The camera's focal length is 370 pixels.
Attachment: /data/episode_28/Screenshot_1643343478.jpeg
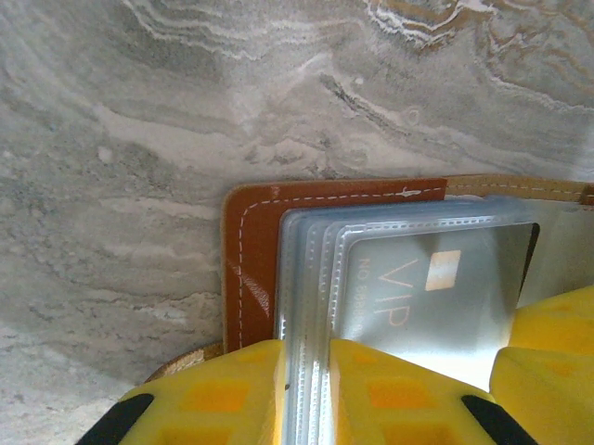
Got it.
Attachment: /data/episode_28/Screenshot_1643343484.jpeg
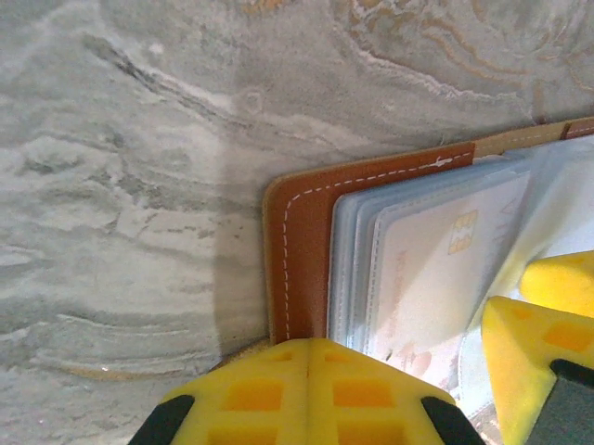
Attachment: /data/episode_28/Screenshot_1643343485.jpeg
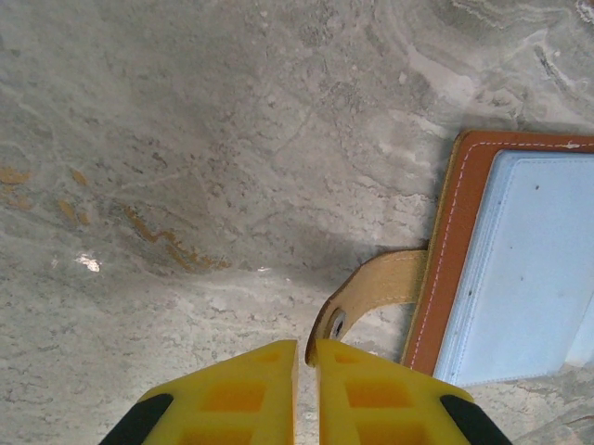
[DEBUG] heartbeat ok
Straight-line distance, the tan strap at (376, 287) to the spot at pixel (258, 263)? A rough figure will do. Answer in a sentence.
Going straight from the tan strap at (376, 287) to the spot at pixel (258, 263) covers 4 cm.
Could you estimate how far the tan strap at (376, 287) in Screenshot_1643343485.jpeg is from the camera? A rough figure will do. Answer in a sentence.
Along the camera's viewing axis, the tan strap at (376, 287) in Screenshot_1643343485.jpeg is 13 cm out.
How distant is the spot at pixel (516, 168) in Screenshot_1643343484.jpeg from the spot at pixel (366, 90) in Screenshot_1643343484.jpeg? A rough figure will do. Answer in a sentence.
The distance from the spot at pixel (366, 90) in Screenshot_1643343484.jpeg to the spot at pixel (516, 168) in Screenshot_1643343484.jpeg is 6 cm.
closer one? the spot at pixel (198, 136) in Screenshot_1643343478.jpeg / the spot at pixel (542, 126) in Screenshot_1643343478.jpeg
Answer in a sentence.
When the spot at pixel (198, 136) in Screenshot_1643343478.jpeg and the spot at pixel (542, 126) in Screenshot_1643343478.jpeg are compared by distance to the camera, the closer is the spot at pixel (198, 136) in Screenshot_1643343478.jpeg.
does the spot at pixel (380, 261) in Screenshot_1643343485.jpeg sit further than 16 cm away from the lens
no
